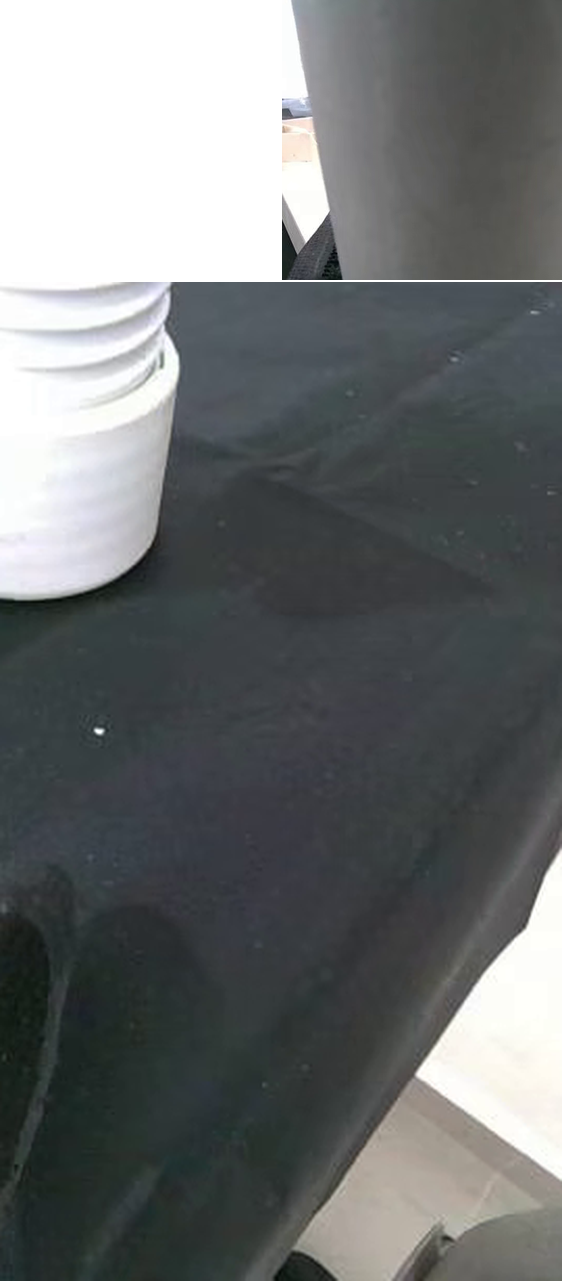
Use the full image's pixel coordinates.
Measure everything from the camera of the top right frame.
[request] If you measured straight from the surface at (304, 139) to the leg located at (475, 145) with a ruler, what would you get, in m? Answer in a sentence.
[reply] Measured point to point, the surface at (304, 139) and the leg located at (475, 145) are 0.302m apart.
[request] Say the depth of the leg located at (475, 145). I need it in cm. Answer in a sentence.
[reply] The range from the camera to the leg located at (475, 145) is 4.5cm.
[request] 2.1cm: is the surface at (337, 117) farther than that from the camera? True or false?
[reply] True.
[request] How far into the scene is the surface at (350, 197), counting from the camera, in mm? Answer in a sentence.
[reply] In this image, the depth of the surface at (350, 197) is roughly 54mm.
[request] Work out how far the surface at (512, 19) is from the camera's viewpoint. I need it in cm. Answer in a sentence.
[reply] From the viewpoint of this photo, the surface at (512, 19) is 3.9cm away.
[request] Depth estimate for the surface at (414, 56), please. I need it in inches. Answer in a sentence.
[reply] The surface at (414, 56) is at a depth of 1.6in.
